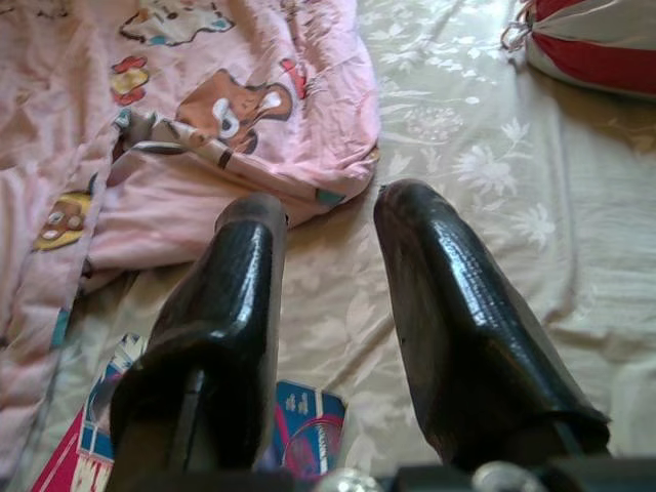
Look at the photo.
Estimate the distance from the camera to the surface at x=539, y=304. [cm] 41.4 cm
Along the viewing direction, how far away is the surface at x=128, y=165 (cm)? 45.8 cm
Report the depth value at the surface at x=361, y=197. [cm] 50.1 cm
Determine the distance from the surface at x=361, y=197 to the surface at x=539, y=304. [cm] 22.7 cm
please estimate depth for the surface at x=22, y=19
[cm] 69.4 cm
Would the surface at x=272, y=134 be farther from the viewpoint than the surface at x=115, y=207? Yes or no? Yes
